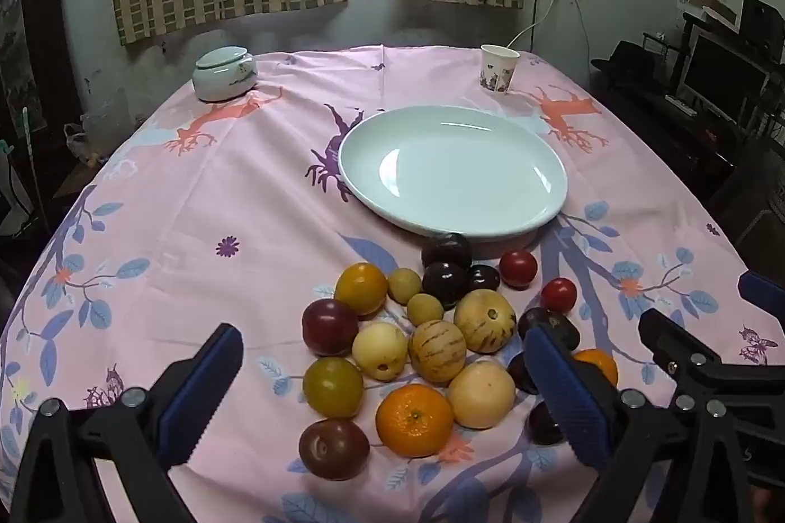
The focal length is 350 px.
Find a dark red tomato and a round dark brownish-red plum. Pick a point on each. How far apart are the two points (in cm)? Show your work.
Dark red tomato: pixel (557, 297), depth ~ 24.4 cm
Round dark brownish-red plum: pixel (330, 322), depth ~ 22.2 cm
Gap in the image plane ~ 17.3 cm
Depth gap = 24.4 - 22.2 = 2.2 cm
Straight-line distance = sqrt(gap in the image plane**2 + depth gap**2) = sqrt(17.3**2 + 2.2**2) = 17.4 cm
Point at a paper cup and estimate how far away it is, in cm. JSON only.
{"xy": [498, 61], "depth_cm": 52.6}
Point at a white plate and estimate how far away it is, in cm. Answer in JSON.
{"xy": [470, 172], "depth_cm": 39.0}
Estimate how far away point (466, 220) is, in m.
0.332
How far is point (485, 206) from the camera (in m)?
0.346
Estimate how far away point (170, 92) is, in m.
1.181
